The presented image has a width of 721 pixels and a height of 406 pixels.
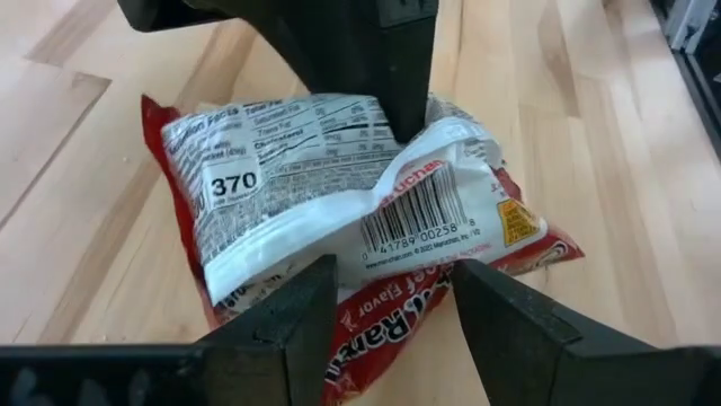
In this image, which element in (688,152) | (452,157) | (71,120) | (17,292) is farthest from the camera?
(688,152)

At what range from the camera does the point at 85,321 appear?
128mm

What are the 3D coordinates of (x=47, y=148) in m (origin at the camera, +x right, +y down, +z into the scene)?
(-0.137, -0.025, 0.156)

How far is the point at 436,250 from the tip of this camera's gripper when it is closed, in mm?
15

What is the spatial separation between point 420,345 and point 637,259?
0.127 m

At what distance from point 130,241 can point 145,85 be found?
86 millimetres

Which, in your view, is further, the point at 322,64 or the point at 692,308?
the point at 692,308

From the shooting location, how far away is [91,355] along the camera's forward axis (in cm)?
3.5

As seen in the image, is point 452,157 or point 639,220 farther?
point 639,220

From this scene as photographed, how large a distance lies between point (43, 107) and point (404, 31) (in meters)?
0.171

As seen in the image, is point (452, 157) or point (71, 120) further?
point (71, 120)

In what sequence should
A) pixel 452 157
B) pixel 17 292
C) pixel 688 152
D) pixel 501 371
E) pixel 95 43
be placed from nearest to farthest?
pixel 501 371 < pixel 452 157 < pixel 17 292 < pixel 95 43 < pixel 688 152

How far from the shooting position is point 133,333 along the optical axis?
0.129 meters

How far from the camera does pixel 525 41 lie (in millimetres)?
263

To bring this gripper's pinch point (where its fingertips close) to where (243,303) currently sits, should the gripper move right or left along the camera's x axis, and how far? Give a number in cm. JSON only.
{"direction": "left", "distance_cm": 4.0}

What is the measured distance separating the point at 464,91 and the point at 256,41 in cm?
12.7

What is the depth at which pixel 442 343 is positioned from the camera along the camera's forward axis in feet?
0.481

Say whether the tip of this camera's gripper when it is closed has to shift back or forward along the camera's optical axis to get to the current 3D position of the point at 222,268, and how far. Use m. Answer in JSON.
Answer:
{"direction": "back", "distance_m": 0.020}

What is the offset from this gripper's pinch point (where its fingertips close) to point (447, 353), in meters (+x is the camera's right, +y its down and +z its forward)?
(0.023, 0.040, 0.035)

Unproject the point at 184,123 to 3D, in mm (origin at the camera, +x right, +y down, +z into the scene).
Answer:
(-55, -25, 111)

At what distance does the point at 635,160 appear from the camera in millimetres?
222

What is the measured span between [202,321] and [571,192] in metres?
0.193

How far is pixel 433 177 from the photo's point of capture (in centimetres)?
9.8

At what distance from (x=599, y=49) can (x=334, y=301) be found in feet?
0.983

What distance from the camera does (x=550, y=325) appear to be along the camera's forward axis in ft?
0.212

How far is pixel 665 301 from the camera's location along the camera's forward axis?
176 millimetres

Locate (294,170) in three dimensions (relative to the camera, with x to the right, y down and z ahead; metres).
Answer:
(-0.018, -0.009, 0.097)
